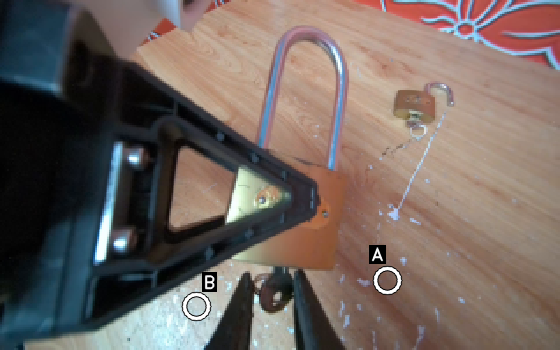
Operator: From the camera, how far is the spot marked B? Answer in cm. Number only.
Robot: 18.8
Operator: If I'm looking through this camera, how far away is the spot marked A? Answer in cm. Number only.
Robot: 18.6
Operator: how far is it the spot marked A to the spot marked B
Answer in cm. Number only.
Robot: 18.3
